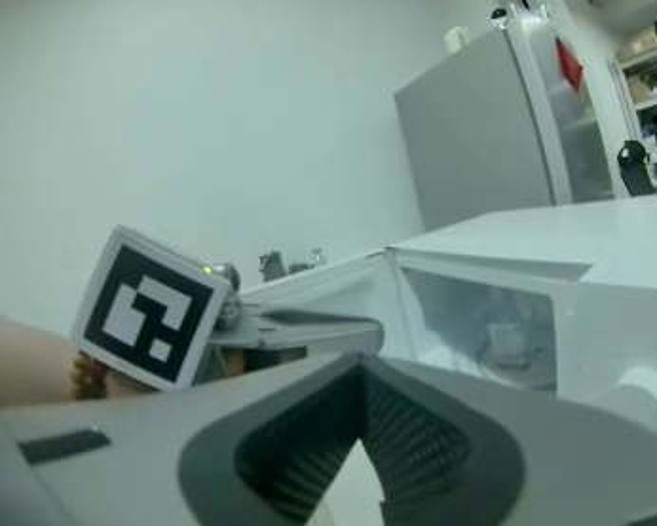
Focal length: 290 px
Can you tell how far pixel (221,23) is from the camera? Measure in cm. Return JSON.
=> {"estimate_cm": 83.5}
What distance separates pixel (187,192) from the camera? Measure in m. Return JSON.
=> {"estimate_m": 0.888}
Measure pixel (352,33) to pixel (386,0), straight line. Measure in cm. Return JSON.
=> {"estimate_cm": 30.7}
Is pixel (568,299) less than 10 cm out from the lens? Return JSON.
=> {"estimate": false}
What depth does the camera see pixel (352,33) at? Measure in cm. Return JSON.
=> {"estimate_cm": 95.2}
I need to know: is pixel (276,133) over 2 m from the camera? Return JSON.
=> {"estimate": false}
